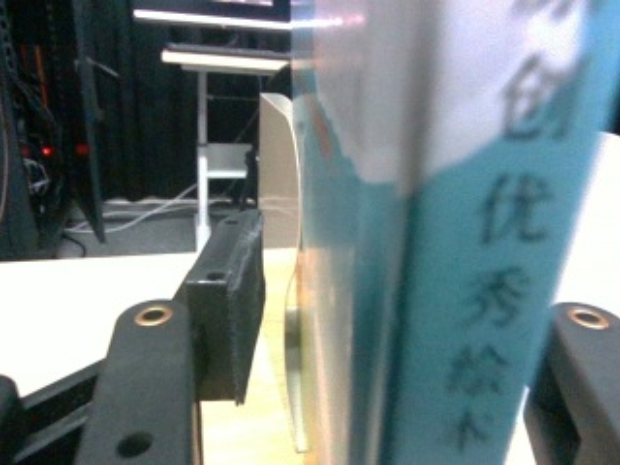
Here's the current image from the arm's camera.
Q: Estimate, in the real 3D scene, the distance from the point at column 74, row 190 to the point at column 90, row 105.
a) 0.3 m b) 0.6 m c) 0.2 m
A: b)
Q: What's the depth of the point at column 84, row 111 in this frame?
a) 0.8 m b) 1.3 m
A: b)
Q: How far back from the lens is the point at column 90, row 105?
a) 3.7 m b) 2.2 m c) 0.7 m d) 1.3 m
A: d)
Q: Tell me the distance from the camera to the point at column 128, row 200.
a) 2.0 m b) 15.6 m c) 7.9 m d) 4.0 m
A: a)
Q: From the camera's point of view, is the point at column 35, row 95 or the point at column 217, row 185 farther away?
a) the point at column 35, row 95 b) the point at column 217, row 185
A: b)
Q: Quick check: how far is the point at column 217, row 185 from the point at column 221, row 82?
a) 1.1 m b) 0.5 m
A: b)
Q: distance between the point at column 84, row 111 and the point at column 128, row 200?
a) 1.7 m b) 3.6 m c) 0.8 m d) 0.4 m
A: c)
Q: How far away does the point at column 221, row 82 sit from the point where this was shot?
a) 2.9 m b) 1.8 m
A: b)
